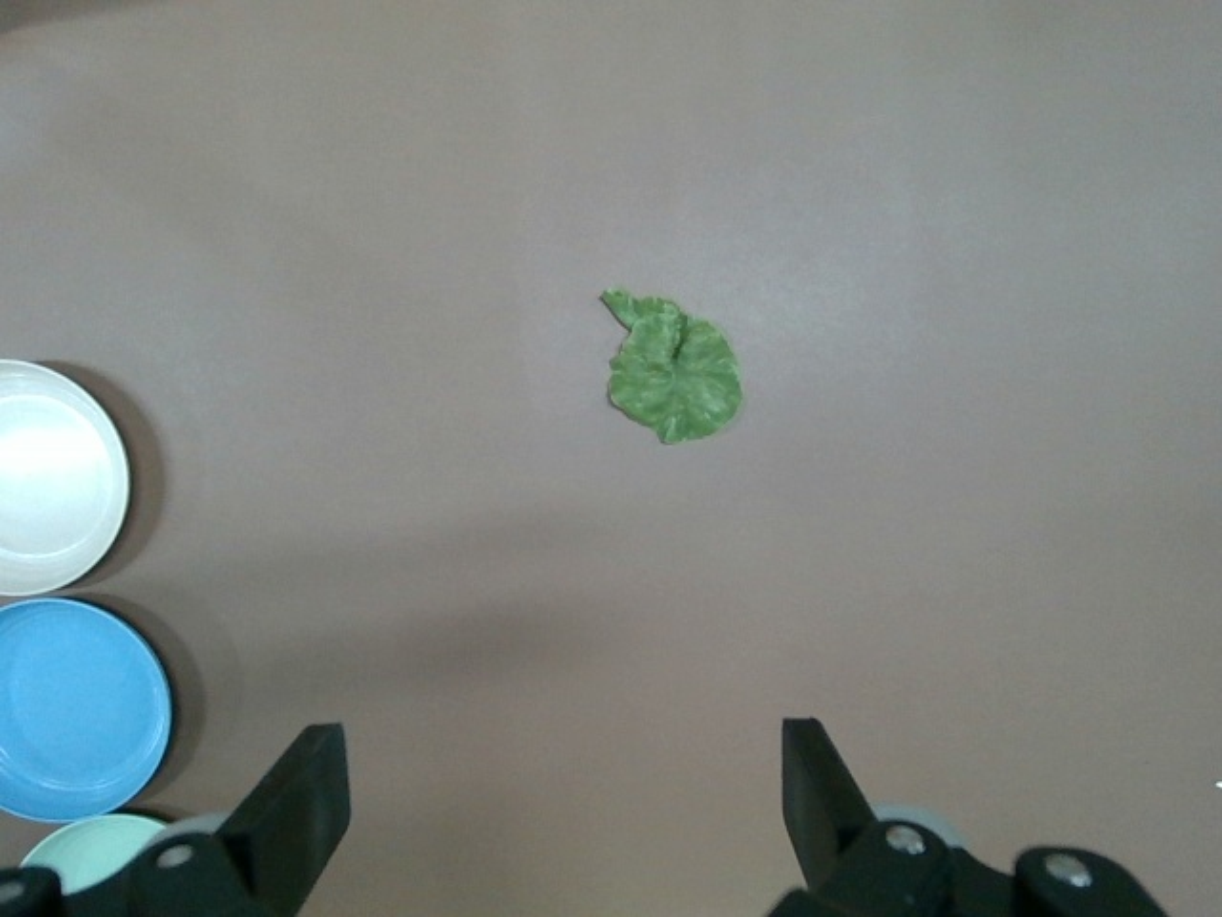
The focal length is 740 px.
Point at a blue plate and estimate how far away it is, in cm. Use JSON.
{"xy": [86, 715], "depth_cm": 62.5}
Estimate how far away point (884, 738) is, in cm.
65.3
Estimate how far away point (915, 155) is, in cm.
61.3
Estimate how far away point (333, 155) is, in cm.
61.4
